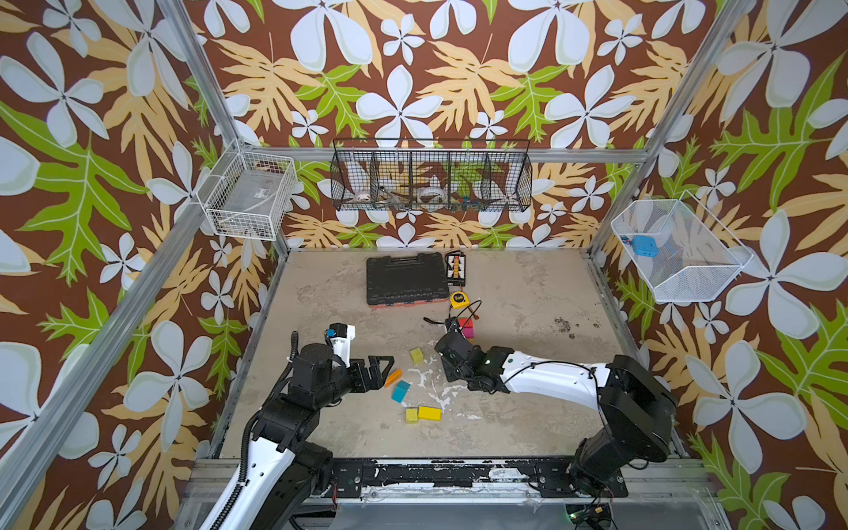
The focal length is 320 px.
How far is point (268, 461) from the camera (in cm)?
48.2
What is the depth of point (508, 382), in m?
0.587
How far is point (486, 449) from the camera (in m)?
0.804
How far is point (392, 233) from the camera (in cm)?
121.8
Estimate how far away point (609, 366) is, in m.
0.488
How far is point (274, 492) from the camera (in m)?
0.583
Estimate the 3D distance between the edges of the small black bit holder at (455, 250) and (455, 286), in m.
0.155
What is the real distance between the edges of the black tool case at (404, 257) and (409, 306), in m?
0.200
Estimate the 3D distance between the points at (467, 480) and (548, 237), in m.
0.874
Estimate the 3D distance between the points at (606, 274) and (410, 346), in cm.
79.0
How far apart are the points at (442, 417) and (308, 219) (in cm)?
80.2
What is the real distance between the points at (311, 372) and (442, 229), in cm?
78.5
